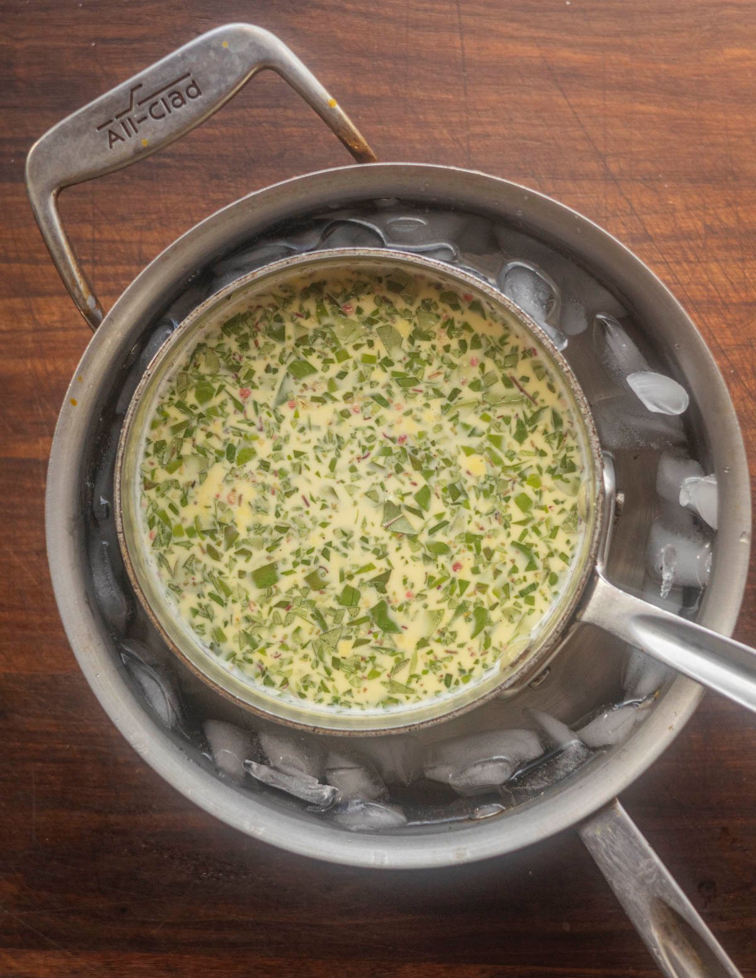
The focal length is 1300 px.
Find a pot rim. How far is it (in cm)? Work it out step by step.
Position in the image: (95, 633)
Edges: (378, 863), (383, 164)
Span in the image = sqrt((383 - 378)^2 + (863 - 164)^2) = 699 px
Physical span ≈ 27.5 cm
Depth = focal length * physical span / span in the image = 1300 * 27.5 / 699 = 51.1 cm
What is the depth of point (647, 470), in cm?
52.8
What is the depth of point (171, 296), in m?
0.520
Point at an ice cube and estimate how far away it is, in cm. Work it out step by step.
Position in the image: (481, 759)
Edges: (423, 772), (541, 745)
Span in the image = sqrt((541 - 423)^2 + (772 - 745)^2) = 121 px
Physical span ≈ 5.0 cm
Depth = focal length * physical span / span in the image = 1300 * 5.0 / 121 = 53.7 cm
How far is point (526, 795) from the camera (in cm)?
52.8
